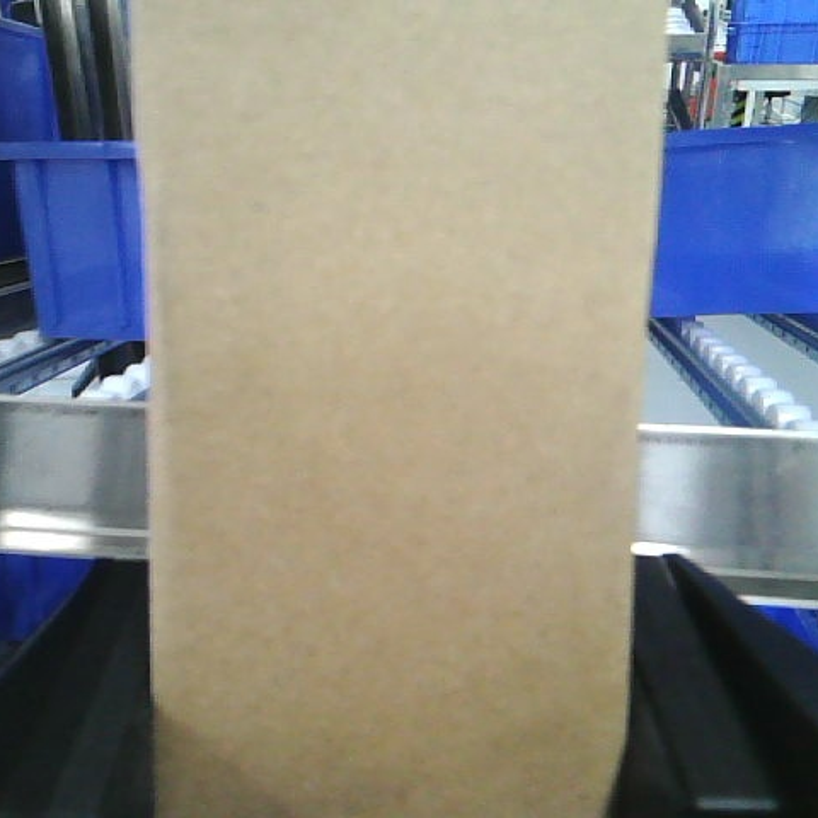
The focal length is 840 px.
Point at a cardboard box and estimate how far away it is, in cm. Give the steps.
Pixel: (394, 392)
Opposite edges: (149, 409), (638, 409)
Size in the image = 638 - 149 = 489 px
Actual size ~ 4.6 cm
Distance from the camera = focal length * actual size / size in the image = 840 * 4.6 / 489 = 7.9 cm
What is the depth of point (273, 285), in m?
0.07
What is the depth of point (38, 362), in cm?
74.6
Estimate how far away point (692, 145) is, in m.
0.81
